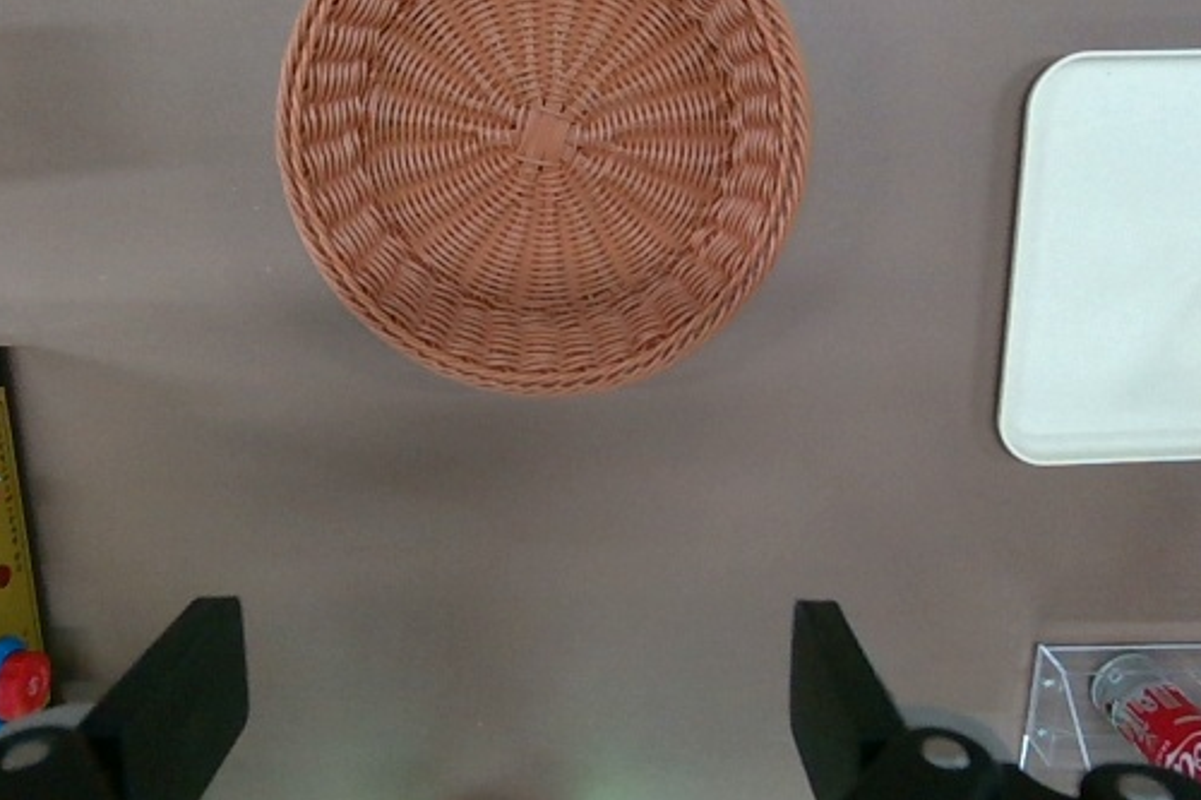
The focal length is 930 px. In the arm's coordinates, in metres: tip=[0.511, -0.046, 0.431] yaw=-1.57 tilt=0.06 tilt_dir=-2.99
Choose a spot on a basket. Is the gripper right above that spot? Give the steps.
Basket: at (544, 87)
Spot straight below the gripper: (564, 249)
Error right in the picture ≈ -0.010 m
Error up in the picture ≈ 0.097 m
Picture right, in the arm's axes = (cos(yaw), sin(yaw)) = (cos(-1.57), sin(-1.57)) = (0.001, -1.000)
Picture up, in the arm's axes = (-sin(yaw), cos(yaw)) = (1.000, 0.001)
Move = error right × picture right + error up × picture up = -0.010 × (0.001, -1.000) + 0.097 × (1.000, 0.001) = (0.097, 0.010) m
New position = tip + move = (0.511, -0.046) + (0.097, 0.010) = (0.608, -0.036) m
Distance to move = √(0.097² + 0.010²) = 0.098 m
Lined up (within 0.02 m)? 0.098 ≥ 0.02, so no
